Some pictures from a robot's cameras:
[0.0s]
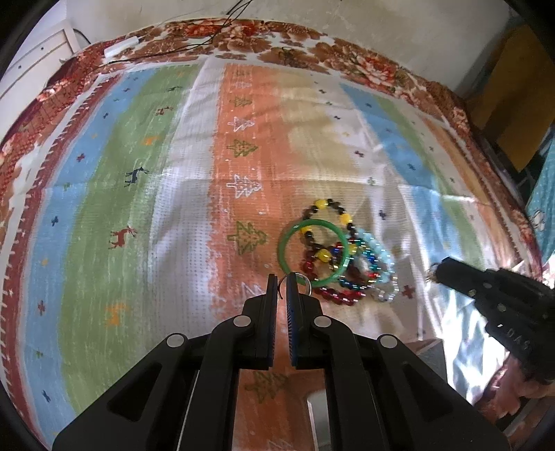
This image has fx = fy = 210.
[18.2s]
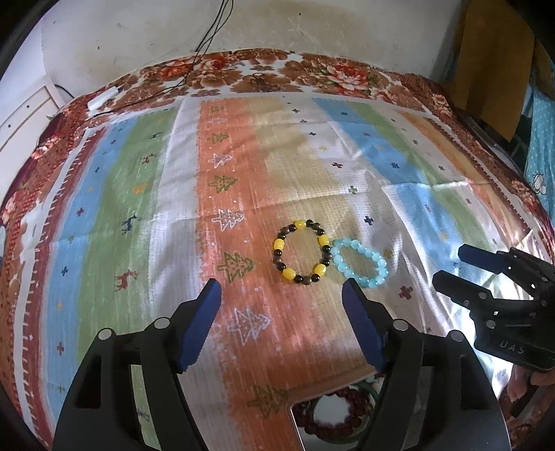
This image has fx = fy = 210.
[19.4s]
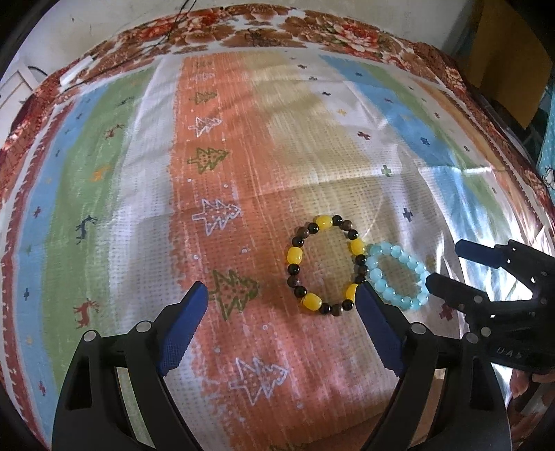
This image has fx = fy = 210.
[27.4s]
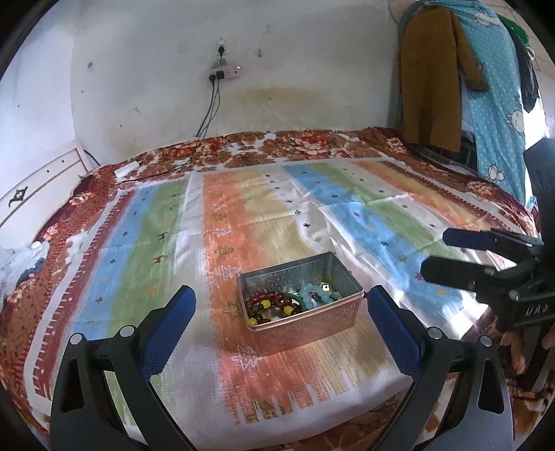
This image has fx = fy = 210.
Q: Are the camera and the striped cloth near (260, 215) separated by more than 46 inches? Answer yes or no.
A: no
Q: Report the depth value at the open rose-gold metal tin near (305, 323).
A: ~8.6 inches
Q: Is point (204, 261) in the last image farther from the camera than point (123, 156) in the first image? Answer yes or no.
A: yes
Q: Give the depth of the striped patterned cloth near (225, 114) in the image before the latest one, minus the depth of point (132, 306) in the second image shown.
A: 2.1 inches
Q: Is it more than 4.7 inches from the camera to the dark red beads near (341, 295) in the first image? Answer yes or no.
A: yes
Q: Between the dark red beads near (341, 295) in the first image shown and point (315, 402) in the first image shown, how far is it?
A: ~4.6 inches
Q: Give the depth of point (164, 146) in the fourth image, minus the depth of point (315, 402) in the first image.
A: 33.4 inches
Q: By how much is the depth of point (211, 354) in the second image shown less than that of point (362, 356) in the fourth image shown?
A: 1.9 inches
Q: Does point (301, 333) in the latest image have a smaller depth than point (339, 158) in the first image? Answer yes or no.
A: yes
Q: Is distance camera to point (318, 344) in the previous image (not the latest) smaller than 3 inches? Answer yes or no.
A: no
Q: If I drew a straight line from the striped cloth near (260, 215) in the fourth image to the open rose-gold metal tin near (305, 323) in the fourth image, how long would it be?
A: ~13.5 inches
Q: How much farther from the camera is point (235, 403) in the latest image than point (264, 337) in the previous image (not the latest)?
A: 1.3 inches
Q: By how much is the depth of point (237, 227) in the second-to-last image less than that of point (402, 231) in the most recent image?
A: 11.0 inches
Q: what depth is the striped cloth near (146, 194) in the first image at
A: ~8.3 inches
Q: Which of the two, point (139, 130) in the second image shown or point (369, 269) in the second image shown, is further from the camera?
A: point (139, 130) in the second image shown
